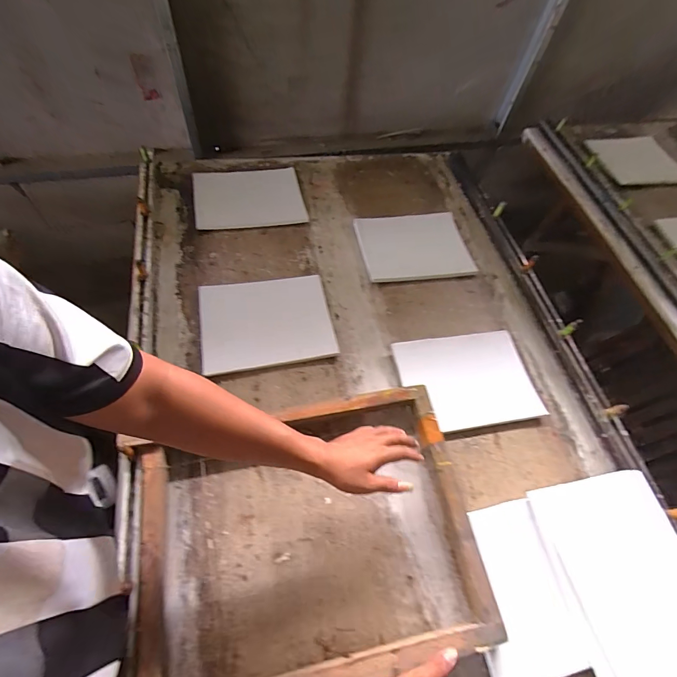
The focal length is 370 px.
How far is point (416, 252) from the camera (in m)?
0.961
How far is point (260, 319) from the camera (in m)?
0.799
